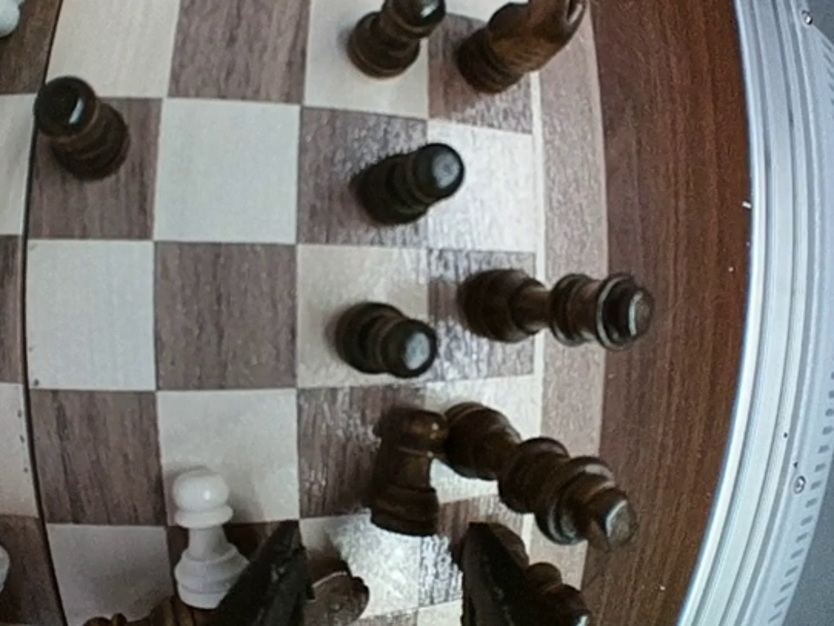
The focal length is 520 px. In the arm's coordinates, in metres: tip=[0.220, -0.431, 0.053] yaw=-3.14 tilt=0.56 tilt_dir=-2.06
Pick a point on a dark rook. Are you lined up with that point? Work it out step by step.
Dark rook: at (405, 472)
Going straight down, the gripper lands at: (372, 527)
Offset right in the picture: about 0.007 m
Offset up in the picture: about 0.012 m
Picture right, in the arm's axes = (cos(yaw), sin(yaw)) = (cos(-3.14), sin(-3.14)) = (-1.000, -0.002)
Picture up, in the arm's axes = (-sin(yaw), cos(yaw)) = (0.002, -1.000)
Move = offset right * picture right + offset up * picture up = 0.007 * (-1.000, -0.002) + 0.012 * (0.002, -1.000) = (-0.007, -0.012) m
New position = tip + move = (0.220, -0.431) + (-0.007, -0.012) = (0.213, -0.443) m
Length of the move = sqrt((-0.007)^2 + (-0.012)^2) = 0.014 m
Lined up (within 0.02 m)? 0.014 < 0.02, so yes
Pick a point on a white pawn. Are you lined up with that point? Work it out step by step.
White pawn: at (199, 516)
Going straight down, the gripper lands at: (372, 527)
Offset right in the picture: about -0.037 m
Offset up in the picture: about 0.005 m
Picture right, in the arm's axes = (cos(yaw), sin(yaw)) = (cos(-3.14), sin(-3.14)) = (-1.000, -0.002)
Picture up, in the arm's axes = (-sin(yaw), cos(yaw)) = (0.002, -1.000)
Move = offset right * picture right + offset up * picture up = -0.037 * (-1.000, -0.002) + 0.005 * (0.002, -1.000) = (0.037, -0.005) m
New position = tip + move = (0.220, -0.431) + (0.037, -0.005) = (0.257, -0.436) m
Length of the move = sqrt(0.037^2 + (-0.005)^2) = 0.037 m
Lined up (within 0.02 m)? 0.037 >= 0.02, so no
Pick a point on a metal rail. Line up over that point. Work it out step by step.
Metal rail: at (782, 279)
Going straight down, the gripper lands at: (372, 527)
Offset right in the picture: about 0.214 m
Offset up in the picture: about 0.060 m
Picture right, in the arm's axes = (cos(yaw), sin(yaw)) = (cos(-3.14), sin(-3.14)) = (-1.000, -0.002)
Picture up, in the arm's axes = (-sin(yaw), cos(yaw)) = (0.002, -1.000)
Move = offset right * picture right + offset up * picture up = 0.214 * (-1.000, -0.002) + 0.060 * (0.002, -1.000) = (-0.214, -0.060) m
New position = tip + move = (0.220, -0.431) + (-0.214, -0.060) = (0.006, -0.491) m
Length of the move = sqrt((-0.214)^2 + (-0.060)^2) = 0.222 m
Lined up already (within 0.02 m)? 0.222 >= 0.02, so no
